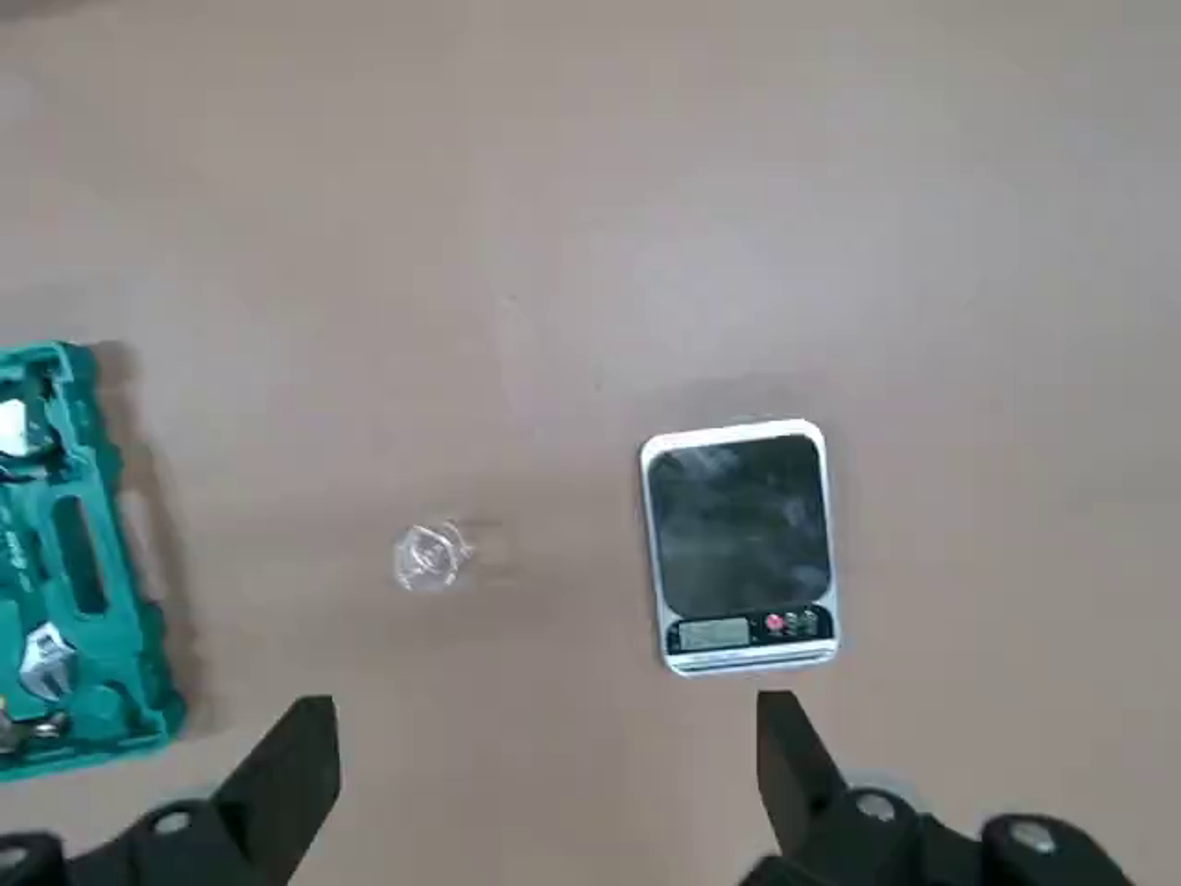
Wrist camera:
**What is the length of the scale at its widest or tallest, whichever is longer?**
20.6cm

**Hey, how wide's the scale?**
14.5cm

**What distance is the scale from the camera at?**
57.6cm

